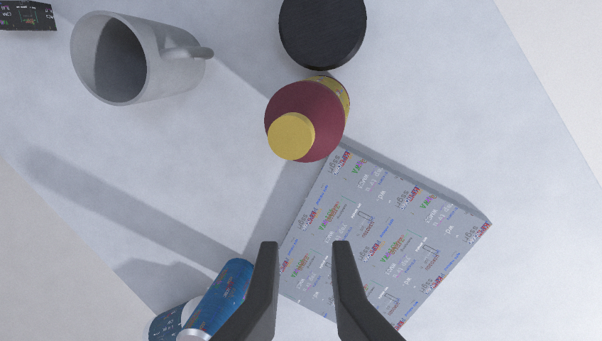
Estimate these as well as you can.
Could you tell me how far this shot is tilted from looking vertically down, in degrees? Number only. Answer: 23
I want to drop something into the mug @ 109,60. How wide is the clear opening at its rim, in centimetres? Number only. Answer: 7
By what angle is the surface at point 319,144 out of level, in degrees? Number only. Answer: 58
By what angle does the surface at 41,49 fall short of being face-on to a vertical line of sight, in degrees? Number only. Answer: 0
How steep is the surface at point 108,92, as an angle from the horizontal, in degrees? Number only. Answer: 90
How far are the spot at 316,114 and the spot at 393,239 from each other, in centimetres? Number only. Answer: 22
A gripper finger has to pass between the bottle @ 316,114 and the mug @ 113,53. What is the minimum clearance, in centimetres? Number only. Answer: 9
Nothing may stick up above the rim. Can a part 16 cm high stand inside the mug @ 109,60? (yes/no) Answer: No.
